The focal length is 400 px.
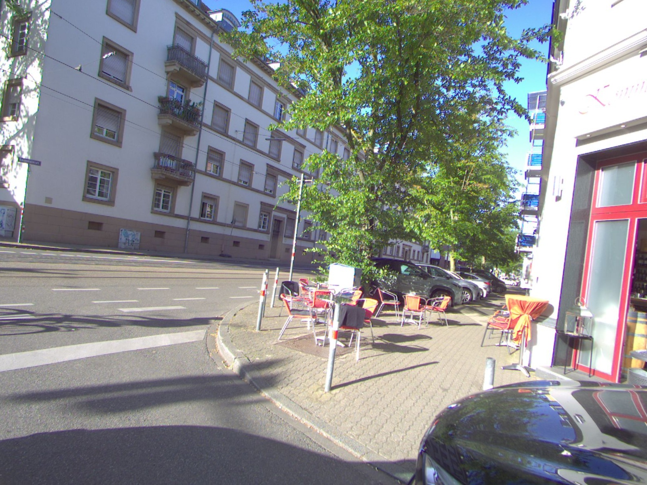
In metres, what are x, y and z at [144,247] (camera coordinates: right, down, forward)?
(-10.95, 0.34, 24.39)

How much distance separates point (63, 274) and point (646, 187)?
12.7 metres

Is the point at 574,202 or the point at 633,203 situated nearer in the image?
the point at 633,203

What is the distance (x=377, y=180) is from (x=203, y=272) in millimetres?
9603

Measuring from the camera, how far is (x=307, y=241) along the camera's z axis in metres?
41.9

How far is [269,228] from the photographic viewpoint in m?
35.6

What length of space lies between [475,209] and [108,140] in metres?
23.5

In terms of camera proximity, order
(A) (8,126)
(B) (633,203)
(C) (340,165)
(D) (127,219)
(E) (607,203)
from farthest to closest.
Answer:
(D) (127,219) → (A) (8,126) → (C) (340,165) → (E) (607,203) → (B) (633,203)

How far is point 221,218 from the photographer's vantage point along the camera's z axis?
30092 mm

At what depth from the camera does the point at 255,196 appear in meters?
33.4

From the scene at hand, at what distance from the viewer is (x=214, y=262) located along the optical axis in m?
24.4

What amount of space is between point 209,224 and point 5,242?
13239 millimetres

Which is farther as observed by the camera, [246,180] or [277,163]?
[277,163]

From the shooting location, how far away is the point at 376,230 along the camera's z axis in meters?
12.2

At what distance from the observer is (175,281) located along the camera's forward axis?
12651 millimetres

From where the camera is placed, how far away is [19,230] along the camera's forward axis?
733 inches

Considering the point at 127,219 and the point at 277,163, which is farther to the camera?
the point at 277,163

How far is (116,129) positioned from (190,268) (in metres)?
10.3

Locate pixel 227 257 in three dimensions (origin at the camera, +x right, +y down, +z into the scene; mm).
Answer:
(-7349, 1096, 30290)

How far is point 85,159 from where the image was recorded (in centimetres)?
2080

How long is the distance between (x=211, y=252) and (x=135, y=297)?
20906 millimetres

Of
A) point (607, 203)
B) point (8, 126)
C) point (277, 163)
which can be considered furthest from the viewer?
point (277, 163)

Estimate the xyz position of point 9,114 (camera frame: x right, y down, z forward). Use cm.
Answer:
(-1587, -624, 2033)
